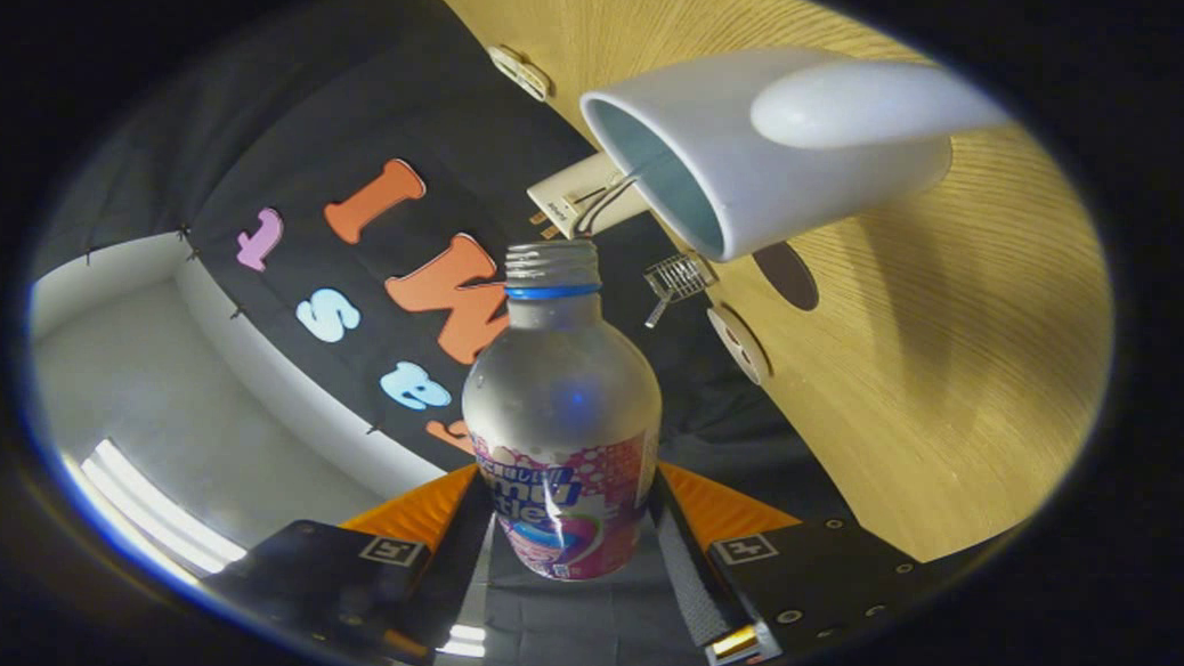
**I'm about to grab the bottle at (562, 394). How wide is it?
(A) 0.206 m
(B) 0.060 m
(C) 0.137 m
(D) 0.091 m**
(B) 0.060 m

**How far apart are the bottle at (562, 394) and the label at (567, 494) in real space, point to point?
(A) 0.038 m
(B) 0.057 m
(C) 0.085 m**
(A) 0.038 m

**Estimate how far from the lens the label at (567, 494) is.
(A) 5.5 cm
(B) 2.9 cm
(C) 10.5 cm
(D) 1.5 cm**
(C) 10.5 cm

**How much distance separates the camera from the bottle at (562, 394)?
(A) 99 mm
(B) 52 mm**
(A) 99 mm

